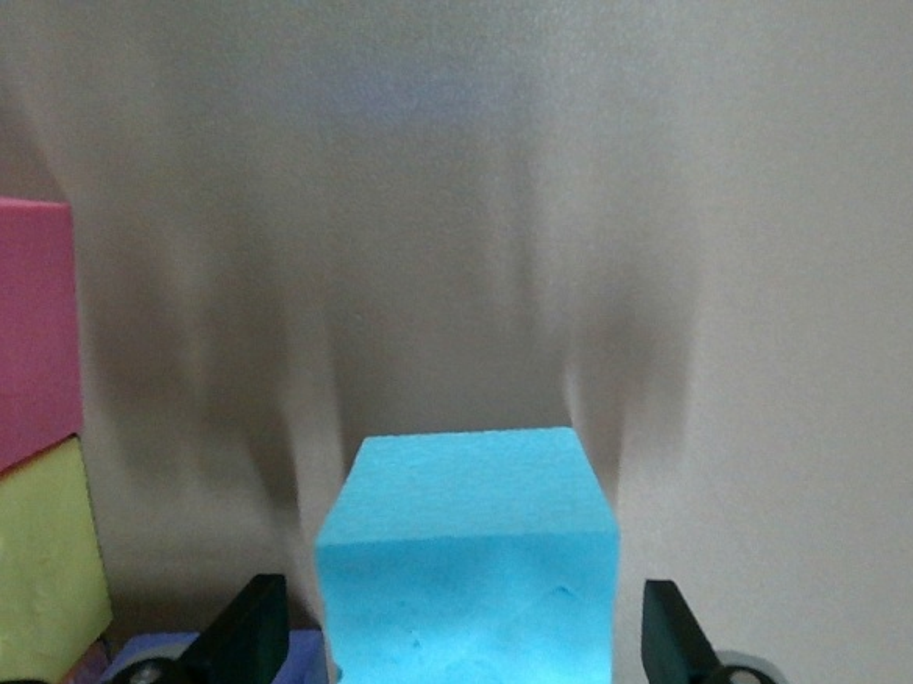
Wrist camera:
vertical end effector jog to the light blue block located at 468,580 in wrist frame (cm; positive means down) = -2.9
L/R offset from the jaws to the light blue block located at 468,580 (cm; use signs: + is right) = 0.4
